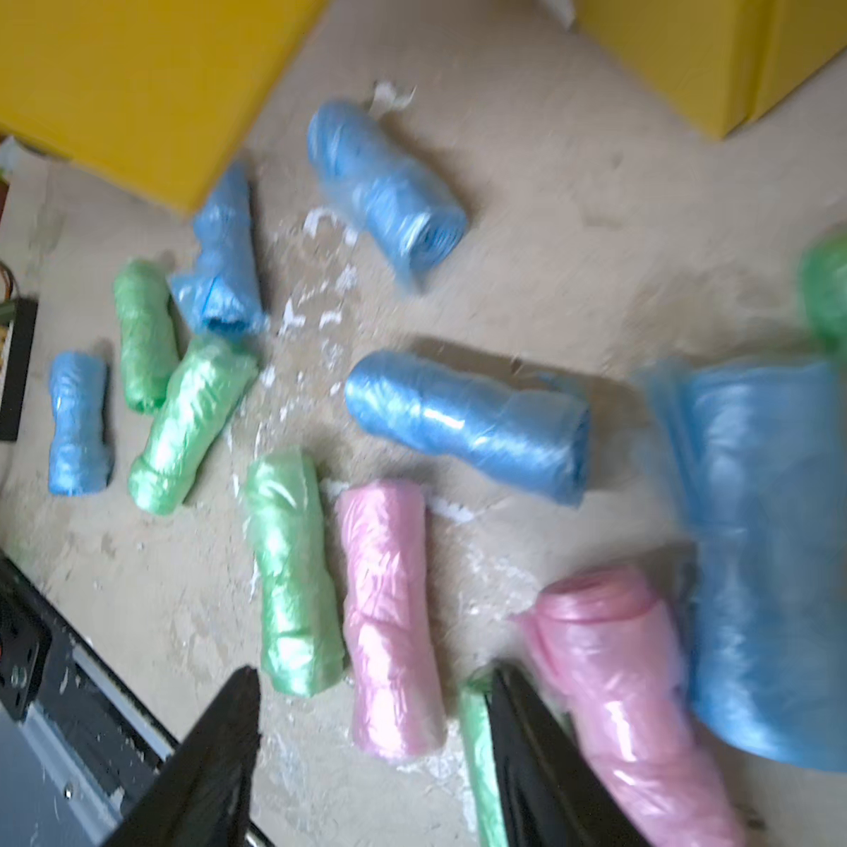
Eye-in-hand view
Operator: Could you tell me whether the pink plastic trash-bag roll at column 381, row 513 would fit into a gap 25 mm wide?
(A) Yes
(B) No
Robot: B
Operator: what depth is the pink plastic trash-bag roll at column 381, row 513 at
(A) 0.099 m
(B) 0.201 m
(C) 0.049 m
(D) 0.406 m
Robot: B
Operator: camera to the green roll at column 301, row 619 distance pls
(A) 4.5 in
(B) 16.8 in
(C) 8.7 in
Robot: C
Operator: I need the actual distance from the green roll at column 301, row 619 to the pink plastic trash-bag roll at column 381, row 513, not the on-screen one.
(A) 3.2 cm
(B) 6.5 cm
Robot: B
